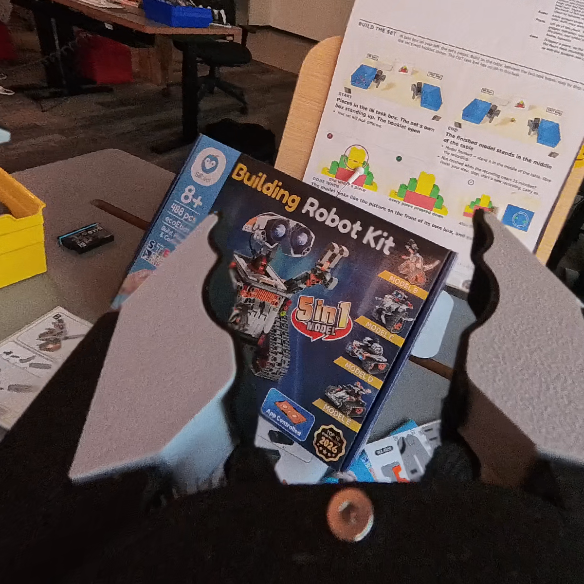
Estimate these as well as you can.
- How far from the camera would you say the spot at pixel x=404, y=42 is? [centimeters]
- Roughly 38.4 cm.
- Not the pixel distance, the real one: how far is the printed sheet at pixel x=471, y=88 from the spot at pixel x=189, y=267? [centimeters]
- Roughly 40.7 cm.
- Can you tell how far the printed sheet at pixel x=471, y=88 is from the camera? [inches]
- Roughly 14.7 in.
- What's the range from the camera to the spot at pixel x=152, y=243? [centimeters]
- Roughly 47.2 cm.
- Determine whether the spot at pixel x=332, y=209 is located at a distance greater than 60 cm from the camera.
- No.
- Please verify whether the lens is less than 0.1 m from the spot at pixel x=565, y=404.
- Yes.
